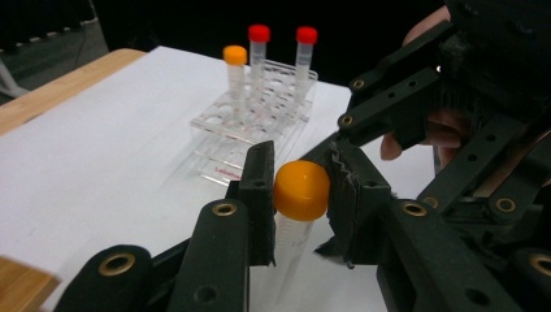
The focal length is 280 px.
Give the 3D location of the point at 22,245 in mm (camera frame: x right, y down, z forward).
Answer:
(-216, 75, 239)

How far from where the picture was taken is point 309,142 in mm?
367

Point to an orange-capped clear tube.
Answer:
[299, 191]

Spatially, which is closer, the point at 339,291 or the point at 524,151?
the point at 524,151

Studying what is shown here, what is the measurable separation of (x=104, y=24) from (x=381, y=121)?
1490mm

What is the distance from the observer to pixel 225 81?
46.6 centimetres

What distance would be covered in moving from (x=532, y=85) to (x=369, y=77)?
0.066 meters

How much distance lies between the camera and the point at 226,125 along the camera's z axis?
0.871ft

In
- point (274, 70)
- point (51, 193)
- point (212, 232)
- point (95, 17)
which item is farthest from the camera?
point (95, 17)

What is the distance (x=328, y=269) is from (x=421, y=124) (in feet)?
0.490

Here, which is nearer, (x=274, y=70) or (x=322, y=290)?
(x=322, y=290)

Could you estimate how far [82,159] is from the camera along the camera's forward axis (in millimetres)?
317

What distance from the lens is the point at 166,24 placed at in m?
1.239

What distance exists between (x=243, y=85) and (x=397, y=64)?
0.180 meters

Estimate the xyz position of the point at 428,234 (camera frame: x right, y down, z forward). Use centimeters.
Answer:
(3.4, 1.7, 6.2)

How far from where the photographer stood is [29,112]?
40.1cm

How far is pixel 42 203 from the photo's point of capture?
271 mm

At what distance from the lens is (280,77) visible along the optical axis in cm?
34.5
